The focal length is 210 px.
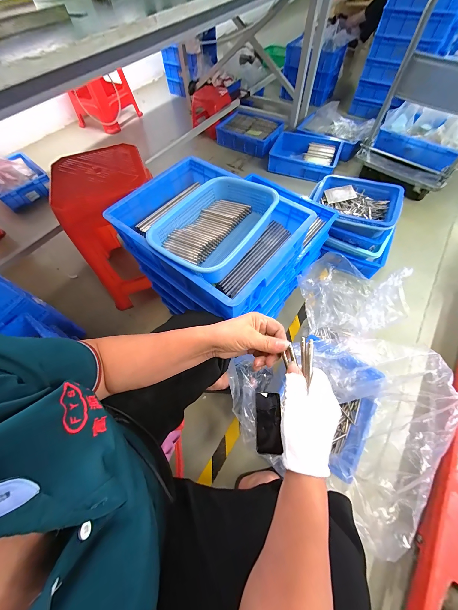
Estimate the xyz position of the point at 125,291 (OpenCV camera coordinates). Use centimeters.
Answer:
(-42.1, -5.5, 87.0)

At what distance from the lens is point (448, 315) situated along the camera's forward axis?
88.3 cm

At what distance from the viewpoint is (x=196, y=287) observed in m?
0.496

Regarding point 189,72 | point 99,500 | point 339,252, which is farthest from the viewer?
point 189,72

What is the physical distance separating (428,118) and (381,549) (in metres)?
1.757

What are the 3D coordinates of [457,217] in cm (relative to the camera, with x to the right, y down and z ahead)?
(129.0, -49.2, 120.2)

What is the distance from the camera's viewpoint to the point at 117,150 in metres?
0.695

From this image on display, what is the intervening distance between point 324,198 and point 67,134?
2.053 meters

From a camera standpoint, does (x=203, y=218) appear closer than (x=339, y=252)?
Yes

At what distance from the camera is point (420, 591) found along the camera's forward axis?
1.670ft

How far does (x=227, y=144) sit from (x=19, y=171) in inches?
51.88

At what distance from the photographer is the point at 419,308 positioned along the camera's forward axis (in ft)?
3.011

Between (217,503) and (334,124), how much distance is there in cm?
193.7

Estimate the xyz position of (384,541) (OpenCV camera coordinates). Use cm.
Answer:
(33.3, 50.7, 45.7)

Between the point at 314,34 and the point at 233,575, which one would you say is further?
the point at 314,34

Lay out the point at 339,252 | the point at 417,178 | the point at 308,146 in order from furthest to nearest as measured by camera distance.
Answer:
the point at 308,146 → the point at 417,178 → the point at 339,252

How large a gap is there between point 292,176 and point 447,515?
1601 millimetres

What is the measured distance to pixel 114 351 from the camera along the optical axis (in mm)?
331

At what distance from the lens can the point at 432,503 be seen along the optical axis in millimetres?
595

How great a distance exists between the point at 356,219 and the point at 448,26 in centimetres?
161.7

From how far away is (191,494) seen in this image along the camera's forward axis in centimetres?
39.3

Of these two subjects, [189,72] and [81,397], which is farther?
[189,72]

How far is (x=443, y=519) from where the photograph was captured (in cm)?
56.5
